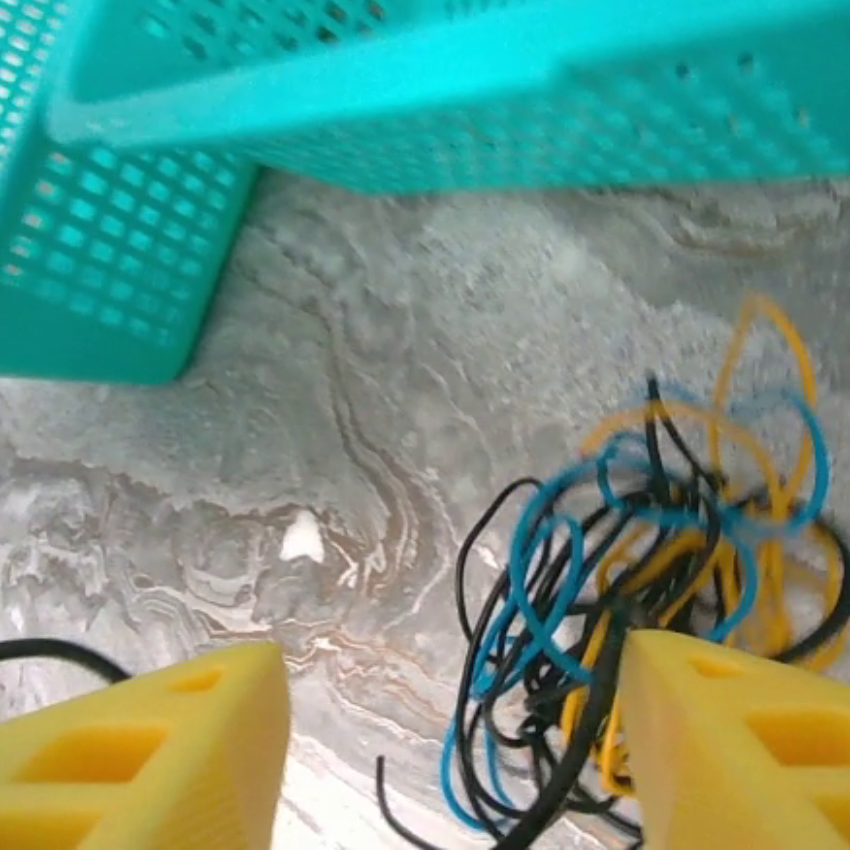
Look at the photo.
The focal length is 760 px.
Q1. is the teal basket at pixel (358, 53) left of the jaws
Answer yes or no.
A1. yes

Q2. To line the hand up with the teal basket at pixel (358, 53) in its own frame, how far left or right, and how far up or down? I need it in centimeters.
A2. The gripper should go 1.6cm left and 6.8cm up.

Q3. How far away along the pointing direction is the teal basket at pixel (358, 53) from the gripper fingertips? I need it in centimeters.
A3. I'd say 7.6cm.

